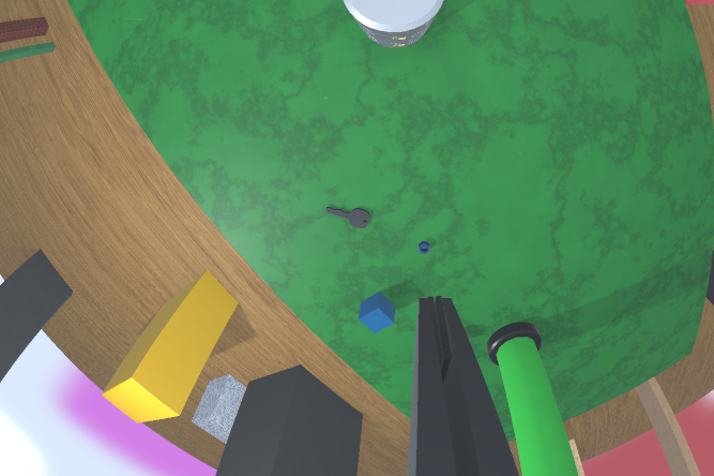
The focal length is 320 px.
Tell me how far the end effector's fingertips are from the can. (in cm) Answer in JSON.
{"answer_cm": 17.3}
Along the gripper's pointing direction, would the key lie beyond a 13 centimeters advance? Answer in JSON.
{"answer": true}
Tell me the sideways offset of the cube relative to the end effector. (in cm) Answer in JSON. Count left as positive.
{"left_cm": 2.5}
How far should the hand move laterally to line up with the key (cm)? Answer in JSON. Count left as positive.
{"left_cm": 5.2}
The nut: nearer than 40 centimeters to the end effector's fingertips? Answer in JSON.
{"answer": true}
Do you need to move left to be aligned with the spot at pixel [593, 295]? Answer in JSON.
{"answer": false}
